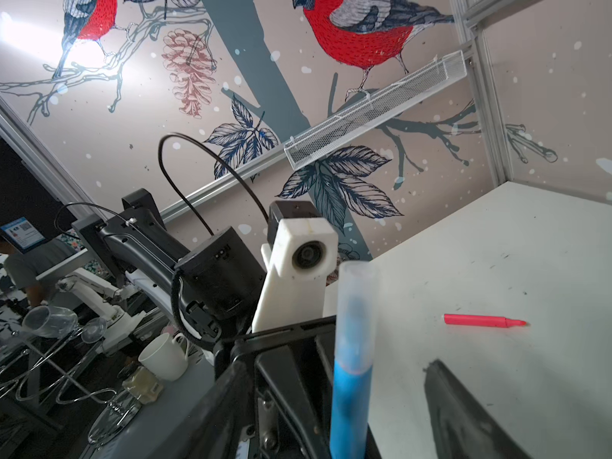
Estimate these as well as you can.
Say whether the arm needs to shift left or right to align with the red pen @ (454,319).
right
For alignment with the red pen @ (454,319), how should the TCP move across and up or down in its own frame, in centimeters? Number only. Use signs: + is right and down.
20.7, 25.1
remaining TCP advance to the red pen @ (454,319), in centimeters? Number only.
26.8
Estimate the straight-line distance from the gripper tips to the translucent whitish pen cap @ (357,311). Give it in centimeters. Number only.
2.5
